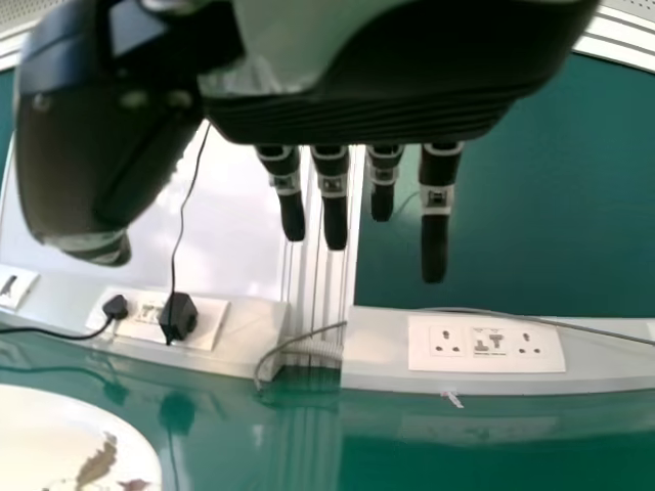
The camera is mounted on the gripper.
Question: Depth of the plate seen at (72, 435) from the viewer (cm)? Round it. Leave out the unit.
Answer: 24

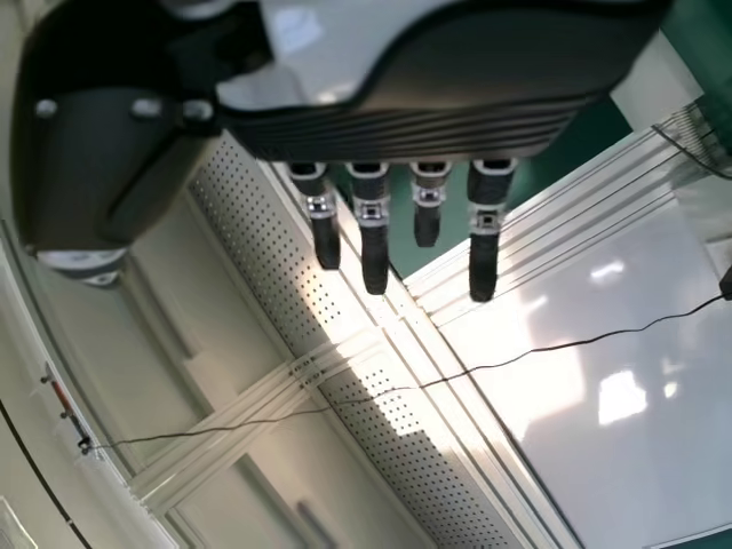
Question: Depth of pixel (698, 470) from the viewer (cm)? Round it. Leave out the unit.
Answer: 64

